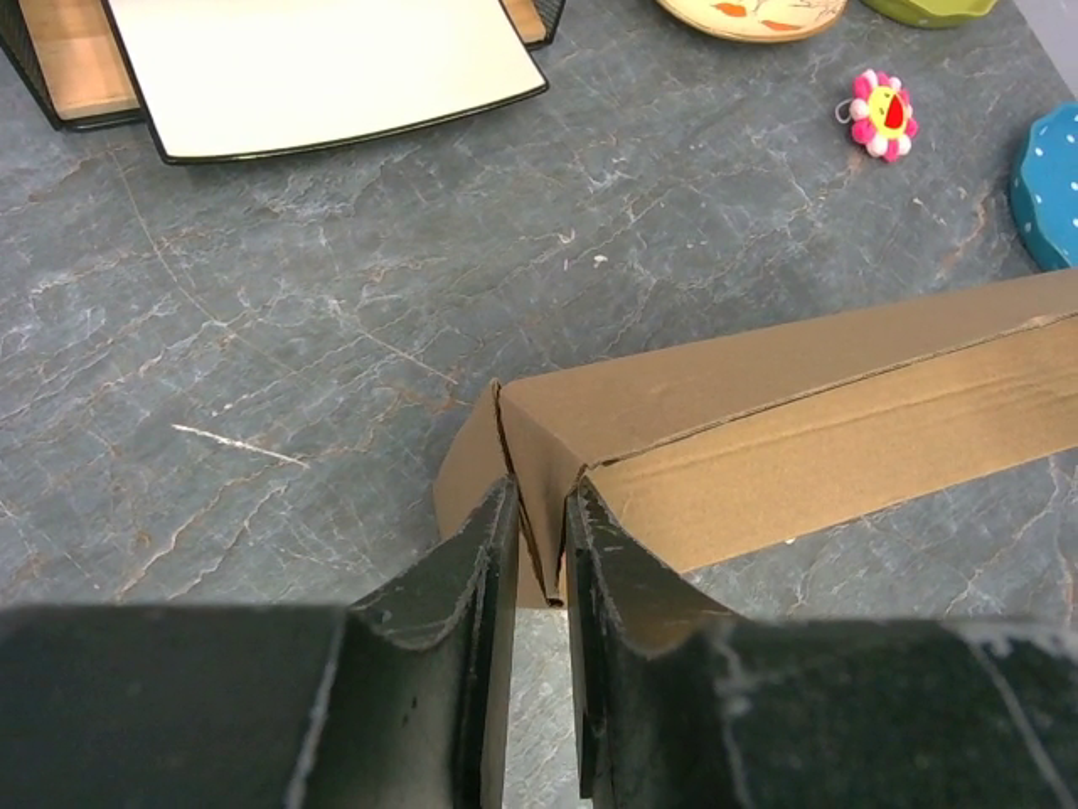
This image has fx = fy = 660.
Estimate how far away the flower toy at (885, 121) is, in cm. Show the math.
Real size ≈ 6.9 cm
Opposite edges: (854, 79), (908, 152)
Size in pixels = sqrt((908 - 854)^2 + (152 - 79)^2) = 91 px
Distance = focal length * real size / size in pixels = 660 * 6.9 / 91 = 50.0 cm
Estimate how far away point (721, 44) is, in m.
0.487
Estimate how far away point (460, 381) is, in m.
0.366
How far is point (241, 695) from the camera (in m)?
0.031
